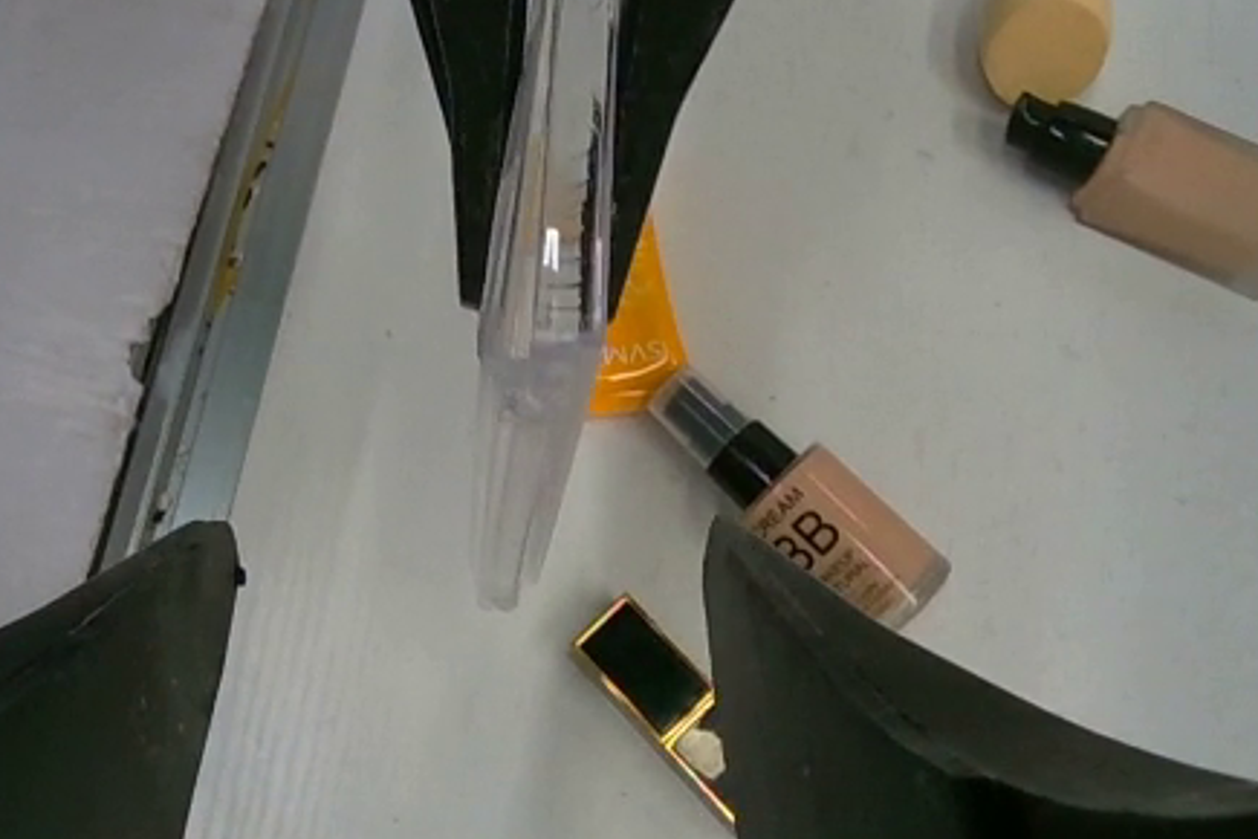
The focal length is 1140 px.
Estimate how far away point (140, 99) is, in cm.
39.5
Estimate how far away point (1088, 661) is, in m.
0.338
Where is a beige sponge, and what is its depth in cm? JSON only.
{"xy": [1042, 21], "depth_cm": 36.4}
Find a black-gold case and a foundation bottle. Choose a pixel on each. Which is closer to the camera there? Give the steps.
Black-gold case: at (655, 666), depth ≈ 31.7 cm
Foundation bottle: at (1195, 180), depth ≈ 35.0 cm
Depths: 31.7 < 35.0
Answer: black-gold case
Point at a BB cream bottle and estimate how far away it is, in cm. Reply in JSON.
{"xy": [828, 536], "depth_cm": 31.5}
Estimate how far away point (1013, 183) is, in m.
0.384
